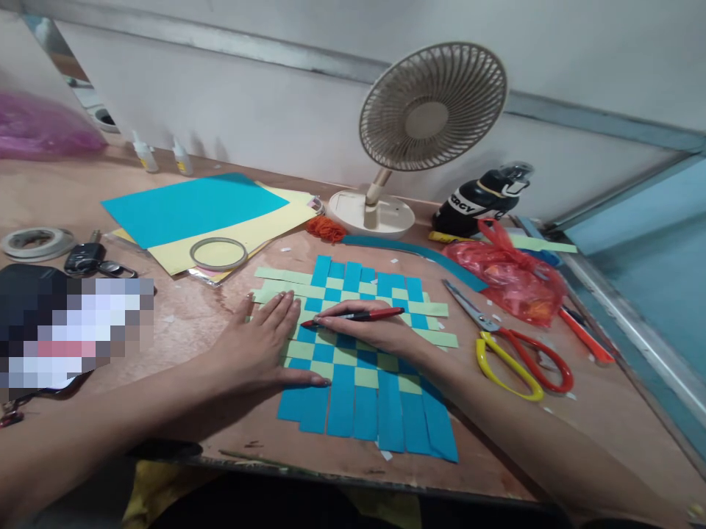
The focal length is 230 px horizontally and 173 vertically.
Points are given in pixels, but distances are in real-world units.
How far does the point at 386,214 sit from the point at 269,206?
249mm

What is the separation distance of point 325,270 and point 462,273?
26.2 cm

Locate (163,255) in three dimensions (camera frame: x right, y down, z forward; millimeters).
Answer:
(-289, -17, 306)

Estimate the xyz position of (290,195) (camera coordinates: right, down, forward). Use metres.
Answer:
(-0.140, -0.205, 0.496)

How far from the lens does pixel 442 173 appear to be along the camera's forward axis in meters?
0.58

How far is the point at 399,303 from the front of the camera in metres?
0.40

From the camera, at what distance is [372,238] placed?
0.47 meters

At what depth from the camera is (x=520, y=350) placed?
398 mm

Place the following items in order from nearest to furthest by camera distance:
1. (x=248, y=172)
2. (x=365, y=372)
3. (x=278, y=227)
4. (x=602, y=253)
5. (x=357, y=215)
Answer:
1. (x=365, y=372)
2. (x=278, y=227)
3. (x=357, y=215)
4. (x=248, y=172)
5. (x=602, y=253)

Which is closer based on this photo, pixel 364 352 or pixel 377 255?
pixel 364 352

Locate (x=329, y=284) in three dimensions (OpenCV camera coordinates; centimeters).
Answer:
(-4.0, 4.4, 38.1)

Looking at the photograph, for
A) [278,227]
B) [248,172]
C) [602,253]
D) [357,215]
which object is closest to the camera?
[278,227]

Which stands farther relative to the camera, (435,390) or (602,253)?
(602,253)

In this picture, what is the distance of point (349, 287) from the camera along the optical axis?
389 millimetres

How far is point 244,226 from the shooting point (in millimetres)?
403

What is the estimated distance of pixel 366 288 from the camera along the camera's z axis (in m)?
0.40

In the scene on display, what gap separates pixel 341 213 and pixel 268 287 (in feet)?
0.81

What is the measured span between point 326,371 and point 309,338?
0.175 feet

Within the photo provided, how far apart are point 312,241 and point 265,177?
11.20 inches

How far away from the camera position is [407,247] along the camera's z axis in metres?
0.49

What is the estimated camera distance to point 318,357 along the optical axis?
0.975ft

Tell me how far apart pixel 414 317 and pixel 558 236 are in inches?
24.85
